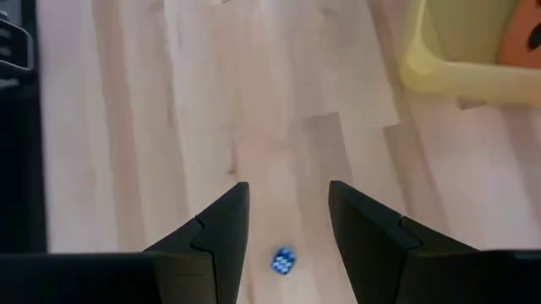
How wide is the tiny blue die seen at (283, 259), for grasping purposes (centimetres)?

1.6 centimetres

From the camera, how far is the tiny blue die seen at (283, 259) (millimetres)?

199 millimetres

